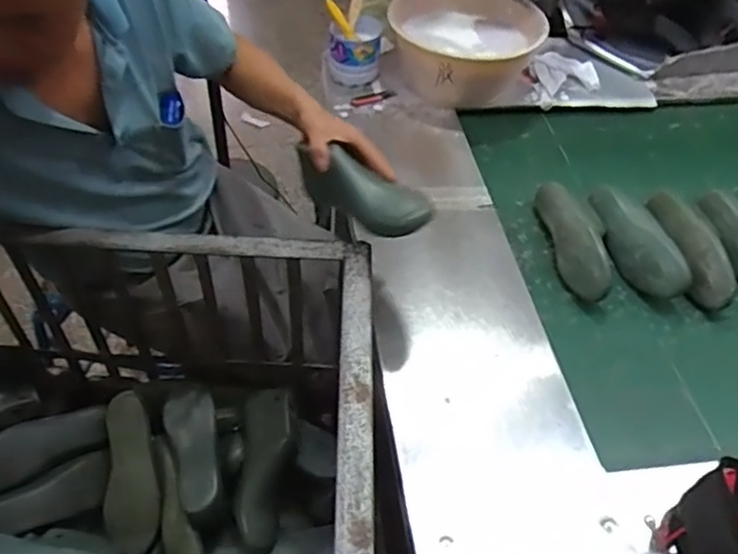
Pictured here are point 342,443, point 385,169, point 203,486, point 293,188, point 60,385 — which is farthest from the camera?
point 293,188

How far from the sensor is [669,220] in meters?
1.042

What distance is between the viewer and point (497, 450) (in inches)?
31.96

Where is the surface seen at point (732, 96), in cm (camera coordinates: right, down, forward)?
(76.8, -38.0, 138.2)

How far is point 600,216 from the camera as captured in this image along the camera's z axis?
111.7cm

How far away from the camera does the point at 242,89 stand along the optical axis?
105.0 centimetres

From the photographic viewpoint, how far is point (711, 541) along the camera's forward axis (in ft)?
2.212

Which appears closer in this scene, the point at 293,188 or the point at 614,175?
the point at 614,175

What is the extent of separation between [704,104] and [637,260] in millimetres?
598

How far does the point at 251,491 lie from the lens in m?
0.997

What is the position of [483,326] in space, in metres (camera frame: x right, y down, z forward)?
(0.163, 0.072, 0.913)

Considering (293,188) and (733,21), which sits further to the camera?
(293,188)

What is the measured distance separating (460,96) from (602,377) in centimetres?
62.8

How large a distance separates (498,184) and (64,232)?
724 mm

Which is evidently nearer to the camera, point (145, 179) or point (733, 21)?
point (145, 179)

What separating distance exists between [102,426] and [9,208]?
0.400 metres

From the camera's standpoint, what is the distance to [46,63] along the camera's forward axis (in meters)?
0.635

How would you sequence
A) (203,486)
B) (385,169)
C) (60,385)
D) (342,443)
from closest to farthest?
(342,443)
(385,169)
(203,486)
(60,385)

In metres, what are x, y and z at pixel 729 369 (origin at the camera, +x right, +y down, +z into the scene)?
(0.522, 0.135, 0.934)

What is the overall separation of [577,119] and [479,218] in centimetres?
42.8

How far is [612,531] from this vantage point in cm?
73.7

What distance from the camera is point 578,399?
924 millimetres

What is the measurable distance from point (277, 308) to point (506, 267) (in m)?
0.382
